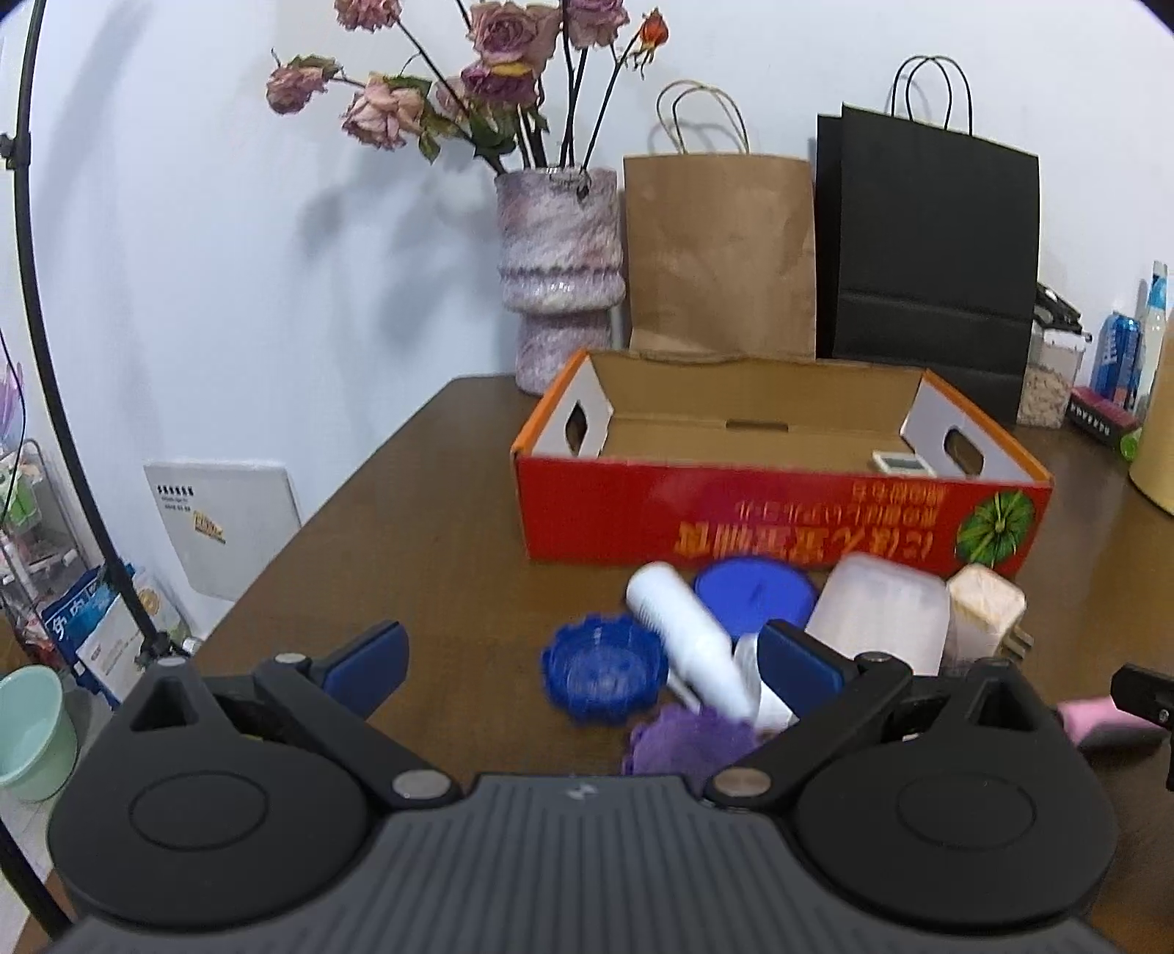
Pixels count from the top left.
how wide the blue cap at (605,667) is (millimeters)? Use a full sentence.
A grasp on the blue cap at (605,667) requires a jaw opening of about 53 millimetres.
Which has the larger depth value, the blue cap at (605,667) or the brown paper shopping bag? Use a full sentence.
Given the blue cap at (605,667) and the brown paper shopping bag, the farther one from the lens is the brown paper shopping bag.
